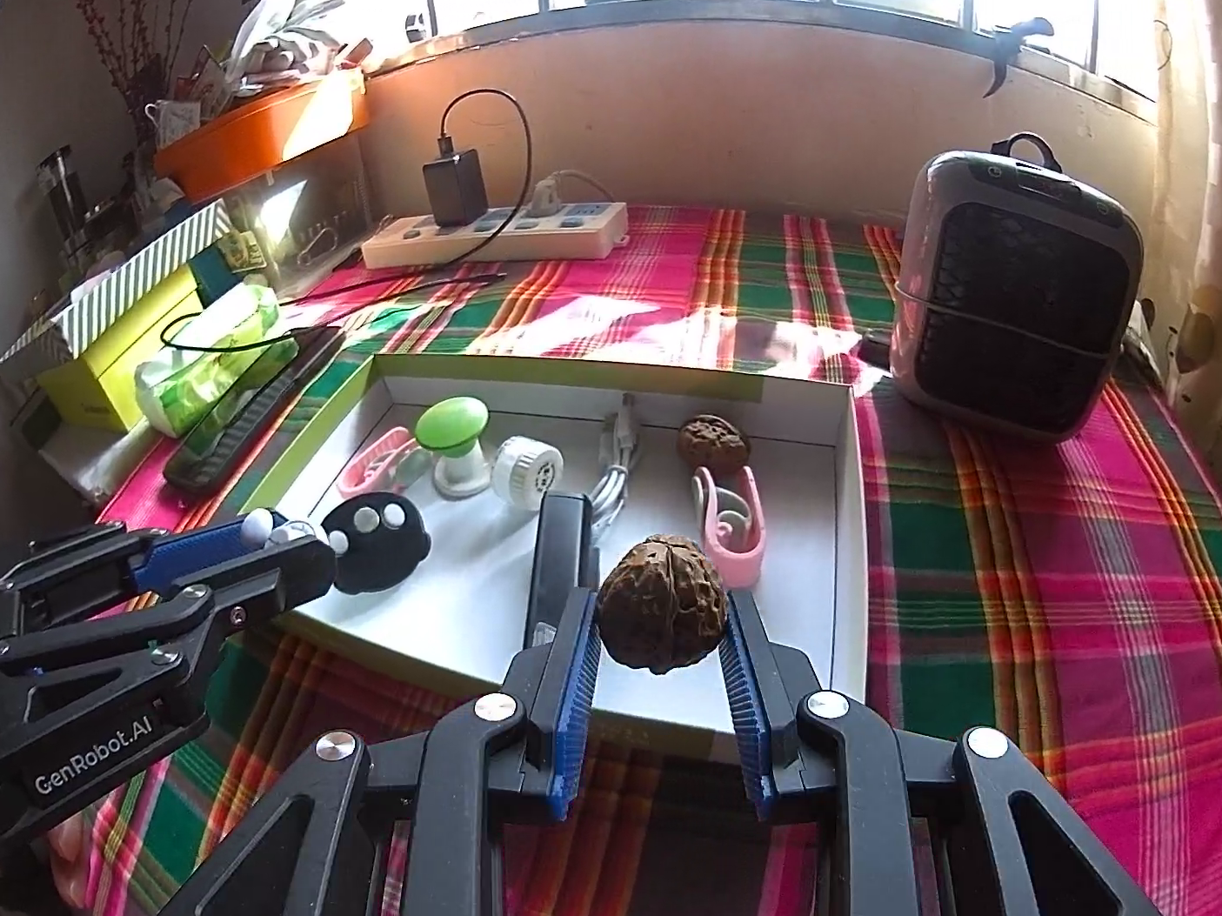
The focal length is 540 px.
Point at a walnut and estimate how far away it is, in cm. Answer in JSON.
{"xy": [659, 614], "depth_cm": 10.2}
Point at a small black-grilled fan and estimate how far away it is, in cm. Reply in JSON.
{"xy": [1022, 264], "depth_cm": 17.3}
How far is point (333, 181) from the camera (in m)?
0.468
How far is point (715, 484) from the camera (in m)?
0.213
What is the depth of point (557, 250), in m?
0.396
